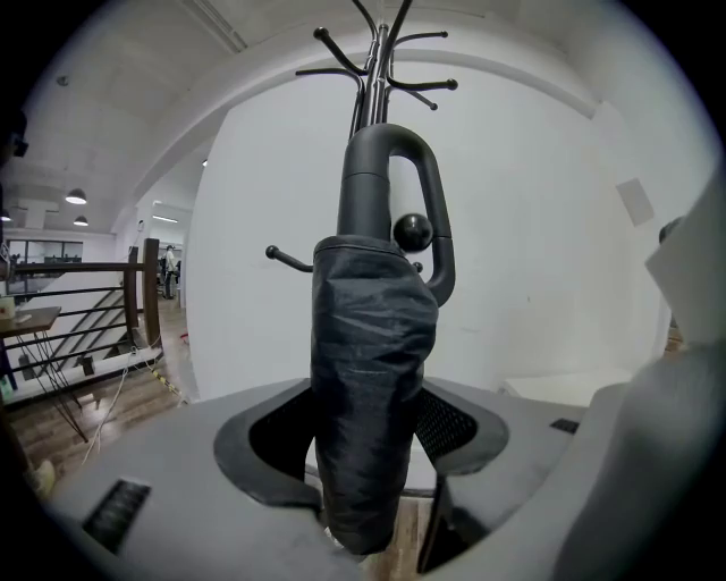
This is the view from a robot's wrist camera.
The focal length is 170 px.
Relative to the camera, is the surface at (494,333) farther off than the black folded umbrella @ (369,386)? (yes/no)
Yes.
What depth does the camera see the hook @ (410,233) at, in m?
0.098 meters.
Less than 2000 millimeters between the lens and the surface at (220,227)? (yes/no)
Yes.
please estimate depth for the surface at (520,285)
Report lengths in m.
0.442 meters.
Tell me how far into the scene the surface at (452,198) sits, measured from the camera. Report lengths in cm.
47.3 centimeters.
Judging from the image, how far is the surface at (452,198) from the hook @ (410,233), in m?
0.524 meters.
